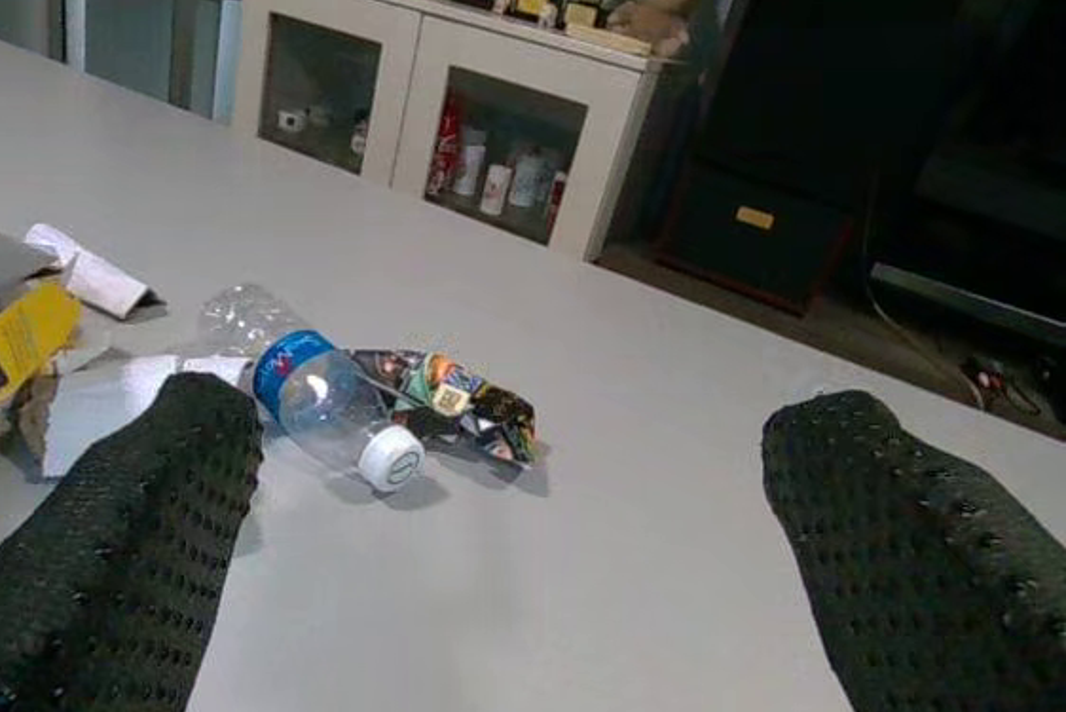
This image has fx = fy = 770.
Determine the vector, in centimeters, from the camera's origin to the bottle, with components along x right, y down, z forward.

(-7.0, 1.5, 36.4)

Estimate where the blue label is relative to the camera in 3D, returning x, y, z in centimeters with axes x right, y down, z forward.

(-7.9, -0.3, 37.5)

